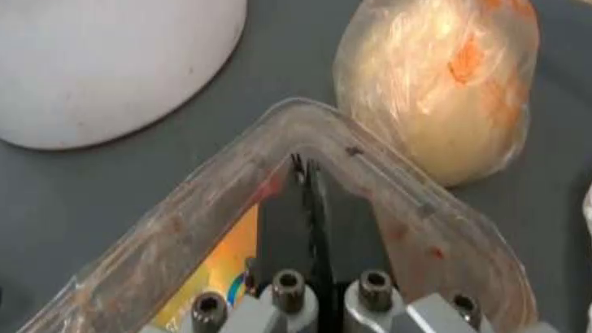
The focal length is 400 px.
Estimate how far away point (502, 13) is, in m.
0.16
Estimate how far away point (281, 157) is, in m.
0.20
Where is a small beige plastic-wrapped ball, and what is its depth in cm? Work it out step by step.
Location: (438, 53)
Edge pixels: (335, 63), (528, 90)
Apparent size = sqrt((528 - 335)^2 + (90 - 63)^2) = 195 px
Actual size ≈ 8.4 cm
Distance from the camera = focal length * actual size / apparent size = 400 * 8.4 / 195 = 17.2 cm
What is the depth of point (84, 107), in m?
0.21
